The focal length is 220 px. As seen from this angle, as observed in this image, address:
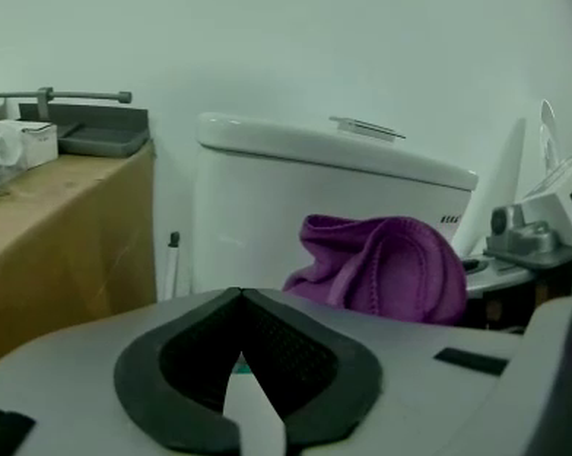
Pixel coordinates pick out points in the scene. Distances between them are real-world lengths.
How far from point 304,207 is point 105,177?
0.20m

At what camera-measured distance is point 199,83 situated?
277mm

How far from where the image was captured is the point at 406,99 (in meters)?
0.39

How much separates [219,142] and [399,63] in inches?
16.86

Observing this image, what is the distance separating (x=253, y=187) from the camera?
176 millimetres

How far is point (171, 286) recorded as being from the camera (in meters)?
0.44

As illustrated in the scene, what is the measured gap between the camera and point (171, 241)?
1.332 feet

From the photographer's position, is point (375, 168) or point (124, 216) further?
point (124, 216)

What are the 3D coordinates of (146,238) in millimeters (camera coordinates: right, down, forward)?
(-243, 27, 343)

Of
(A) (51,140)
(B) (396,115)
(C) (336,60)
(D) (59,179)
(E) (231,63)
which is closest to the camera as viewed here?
(D) (59,179)

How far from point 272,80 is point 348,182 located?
23.9cm

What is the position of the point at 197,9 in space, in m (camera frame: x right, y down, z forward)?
(-0.120, -0.331, 0.212)

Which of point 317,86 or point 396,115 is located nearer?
point 317,86

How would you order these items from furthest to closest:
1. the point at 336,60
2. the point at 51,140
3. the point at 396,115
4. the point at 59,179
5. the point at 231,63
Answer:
the point at 396,115 > the point at 336,60 > the point at 231,63 > the point at 51,140 > the point at 59,179

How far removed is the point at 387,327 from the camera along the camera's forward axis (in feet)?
0.27

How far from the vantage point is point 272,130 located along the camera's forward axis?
0.500 feet

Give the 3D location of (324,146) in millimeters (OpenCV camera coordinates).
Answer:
(33, -64, 170)

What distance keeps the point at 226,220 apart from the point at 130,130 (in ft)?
0.87

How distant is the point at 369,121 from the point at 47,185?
0.50m

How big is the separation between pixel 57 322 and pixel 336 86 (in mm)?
482

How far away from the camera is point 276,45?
0.28 metres

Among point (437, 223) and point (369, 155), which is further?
point (437, 223)

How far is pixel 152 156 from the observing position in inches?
11.86
